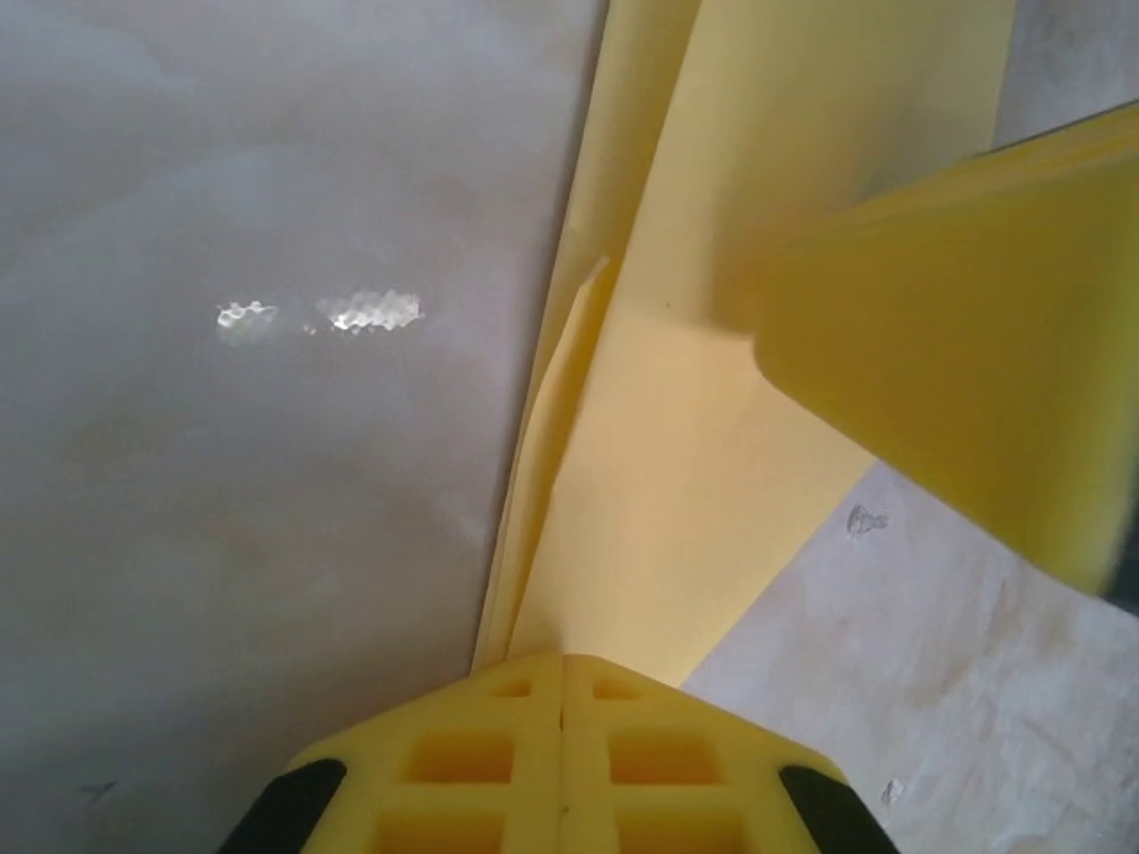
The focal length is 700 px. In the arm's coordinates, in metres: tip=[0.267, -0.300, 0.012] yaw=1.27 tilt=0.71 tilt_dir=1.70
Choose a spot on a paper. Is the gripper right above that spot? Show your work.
Paper: pixel (712, 463)
Where the gripper would land: (552, 680)
Gap right in the picture ≈ 0.026 m
Gap up in the picture ≈ 0.028 m
Picture right, in the arm's axes = (cos(yaw), sin(yaw)) = (cos(1.27), sin(1.27)) = (0.296, 0.955)
Picture up, in the arm's axes = (-sin(yaw), cos(yaw)) = (-0.955, 0.296)
Move = gap right · picture right + gap up · picture up = 0.026 · (0.296, 0.955) + 0.028 · (-0.955, 0.296) = (-0.019, 0.033) m
New position = tip + move = (0.267, -0.300) + (-0.019, 0.033) = (0.248, -0.267) m
Length of the move = √((-0.019)² + 0.033²) = 0.038 m
Lined up (within 0.02 m)? 0.038 ≥ 0.02, so no
